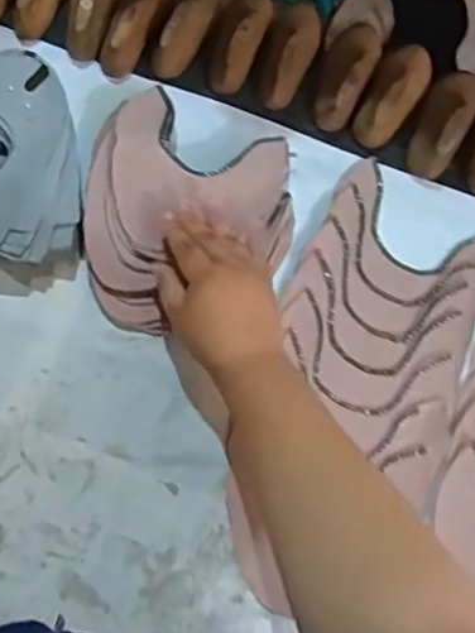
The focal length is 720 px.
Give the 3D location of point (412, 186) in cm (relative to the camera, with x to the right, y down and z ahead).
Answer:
(17.5, -13.4, 75.4)

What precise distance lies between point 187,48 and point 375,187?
0.24 m

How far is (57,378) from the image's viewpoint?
65.3 centimetres

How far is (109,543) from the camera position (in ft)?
2.07

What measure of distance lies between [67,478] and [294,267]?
28.0cm

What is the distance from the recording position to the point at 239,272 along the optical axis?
595 mm

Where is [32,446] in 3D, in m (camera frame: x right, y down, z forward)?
(-0.177, 0.109, 0.632)

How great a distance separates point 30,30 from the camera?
70.7 centimetres

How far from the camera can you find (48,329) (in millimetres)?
659

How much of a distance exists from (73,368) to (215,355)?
145mm

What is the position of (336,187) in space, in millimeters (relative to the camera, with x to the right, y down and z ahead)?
(99, -131, 739)

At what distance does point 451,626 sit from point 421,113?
48.7 centimetres

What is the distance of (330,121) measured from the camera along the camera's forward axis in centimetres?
73.6

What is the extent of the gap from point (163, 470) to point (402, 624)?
10.32 inches

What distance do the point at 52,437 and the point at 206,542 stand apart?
0.15 meters

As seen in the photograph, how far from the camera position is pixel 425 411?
70.0 cm

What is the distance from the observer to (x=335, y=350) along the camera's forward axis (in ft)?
2.29

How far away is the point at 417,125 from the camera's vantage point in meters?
0.74
